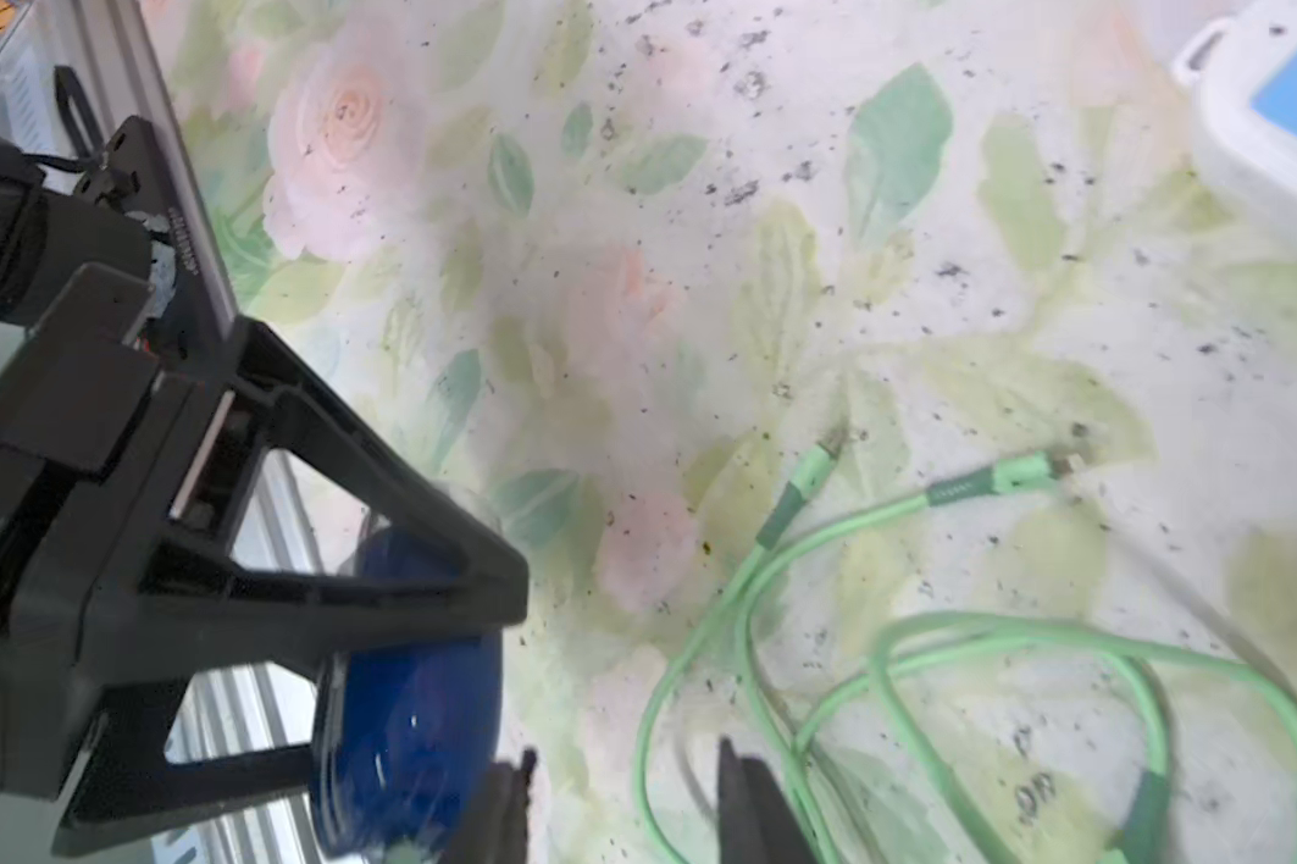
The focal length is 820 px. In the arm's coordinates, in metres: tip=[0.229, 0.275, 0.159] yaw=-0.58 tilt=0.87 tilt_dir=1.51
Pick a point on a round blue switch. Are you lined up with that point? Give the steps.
Round blue switch: pixel (404, 732)
Spot straight below the gripper: (911, 667)
Gap right in the picture ≈ -0.077 m
Gap up in the picture ≈ -0.007 m
Picture right, in the arm's axes = (cos(yaw), sin(yaw)) = (cos(-0.58), sin(-0.58)) = (0.836, -0.548)
Picture up, in the arm's axes = (-sin(yaw), cos(yaw)) = (0.548, 0.836)
Move = gap right × picture right + gap up × picture up = -0.077 × (0.836, -0.548) + (-0.007) × (0.548, 0.836) = (-0.068, 0.036) m
New position = tip + move = (0.229, 0.275) + (-0.068, 0.036) = (0.161, 0.311) m
Length of the move = √((-0.068)² + 0.036²) = 0.077 m
Lined up (within 0.02 m)? 0.077 ≥ 0.02, so no
